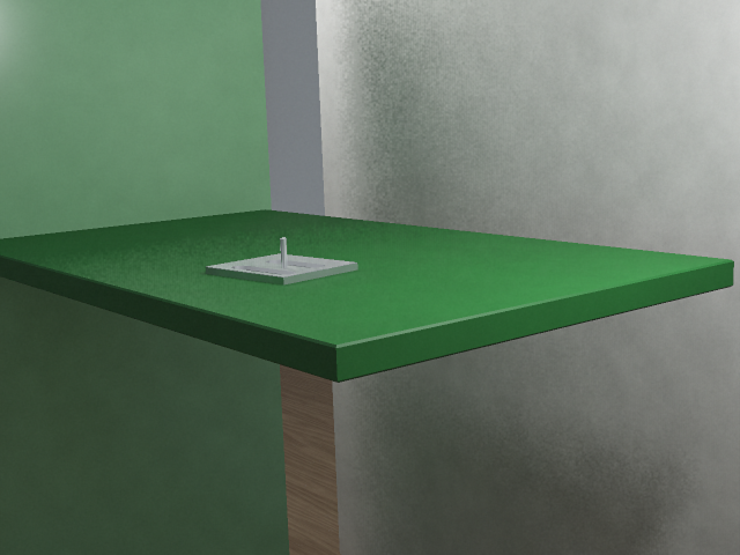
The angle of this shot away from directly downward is 80 deg.
